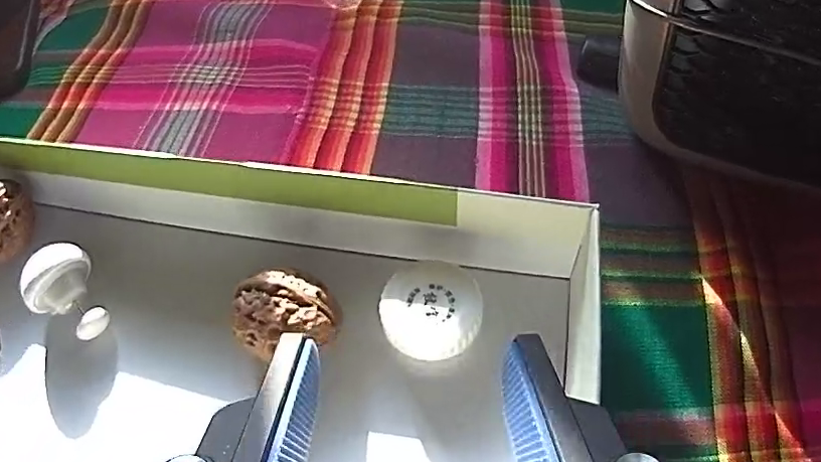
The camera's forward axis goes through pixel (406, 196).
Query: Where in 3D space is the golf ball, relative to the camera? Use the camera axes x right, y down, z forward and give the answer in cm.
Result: [0.7, 3.0, 15.8]
